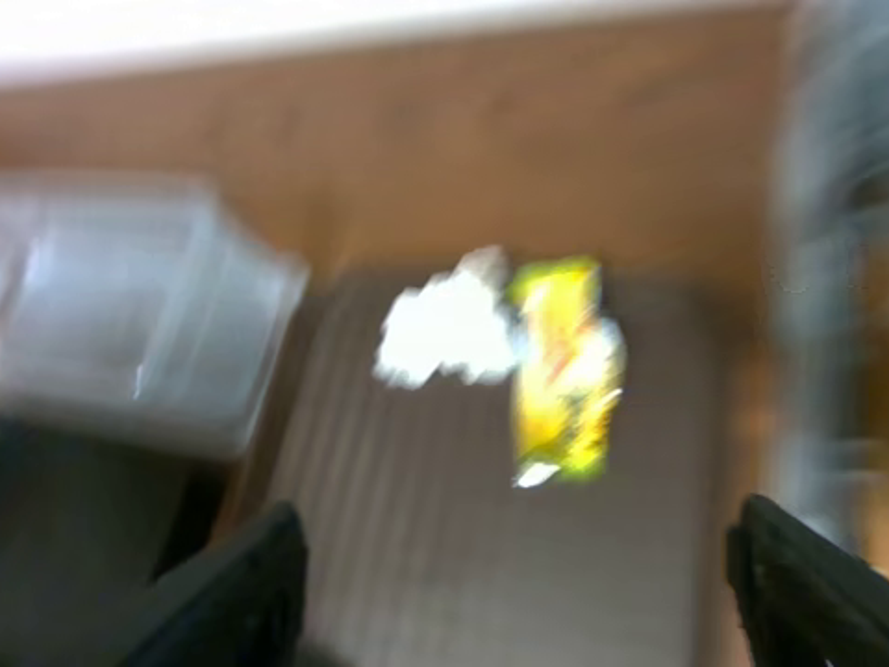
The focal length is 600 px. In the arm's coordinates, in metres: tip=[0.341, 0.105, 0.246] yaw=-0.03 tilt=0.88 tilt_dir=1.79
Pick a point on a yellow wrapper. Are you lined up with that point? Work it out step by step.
Yellow wrapper: at (573, 362)
Going straight down, the gripper lands at: (644, 585)
Error right in the image: about -0.032 m
Error up in the image: about 0.123 m
Image right, in the arm's axes = (cos(yaw), sin(yaw)) = (cos(-0.03), sin(-0.03)) = (1.000, -0.030)
Image up, in the arm's axes = (-sin(yaw), cos(yaw)) = (0.030, 1.000)
Move = error right * image right + error up * image up = -0.032 * (1.000, -0.030) + 0.123 * (0.030, 1.000) = (-0.028, 0.124) m
Target = tip + move = (0.341, 0.105) + (-0.028, 0.124) = (0.313, 0.229) m
Length of the move = sqrt((-0.028)^2 + 0.124^2) = 0.127 m
Lined up (within 0.02 m)? 0.127 >= 0.02, so no
